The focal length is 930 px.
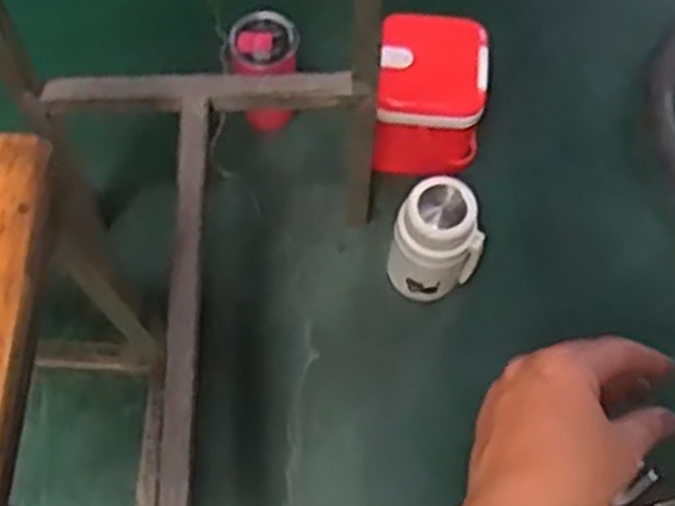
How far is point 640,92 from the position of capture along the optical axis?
136.3 centimetres

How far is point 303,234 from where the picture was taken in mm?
1274

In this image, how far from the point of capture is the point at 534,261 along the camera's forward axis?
1303 millimetres

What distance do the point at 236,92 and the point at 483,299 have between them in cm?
49.7

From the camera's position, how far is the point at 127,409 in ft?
3.970

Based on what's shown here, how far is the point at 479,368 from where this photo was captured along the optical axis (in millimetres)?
1265

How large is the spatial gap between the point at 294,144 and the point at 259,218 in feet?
0.398

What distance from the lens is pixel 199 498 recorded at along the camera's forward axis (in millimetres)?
1170

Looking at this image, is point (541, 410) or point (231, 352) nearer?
point (541, 410)

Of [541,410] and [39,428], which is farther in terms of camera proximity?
[39,428]

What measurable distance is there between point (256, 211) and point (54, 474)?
1.434 feet

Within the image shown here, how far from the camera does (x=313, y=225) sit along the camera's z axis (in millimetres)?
1275

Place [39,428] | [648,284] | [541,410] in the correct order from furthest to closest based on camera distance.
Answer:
[648,284], [39,428], [541,410]

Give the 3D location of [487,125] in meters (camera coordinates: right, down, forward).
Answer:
(0.214, -0.182, 1.331)

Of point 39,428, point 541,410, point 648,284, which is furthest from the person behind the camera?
point 648,284

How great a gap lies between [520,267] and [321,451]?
1.249 ft

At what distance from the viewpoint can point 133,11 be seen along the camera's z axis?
1459 mm

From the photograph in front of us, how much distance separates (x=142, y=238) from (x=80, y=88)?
0.322 m

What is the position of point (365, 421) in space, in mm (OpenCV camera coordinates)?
(37, 217, 1195)

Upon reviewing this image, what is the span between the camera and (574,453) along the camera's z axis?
1.308ft

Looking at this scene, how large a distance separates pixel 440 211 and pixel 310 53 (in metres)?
0.309

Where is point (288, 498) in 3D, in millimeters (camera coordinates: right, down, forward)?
(-61, 308, 1161)
